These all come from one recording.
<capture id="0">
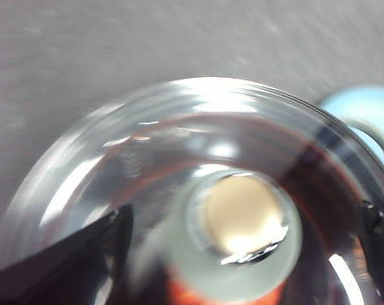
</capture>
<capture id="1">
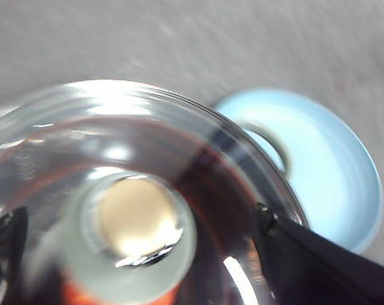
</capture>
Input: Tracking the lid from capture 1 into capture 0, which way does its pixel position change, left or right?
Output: right
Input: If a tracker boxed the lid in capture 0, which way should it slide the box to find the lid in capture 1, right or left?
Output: left
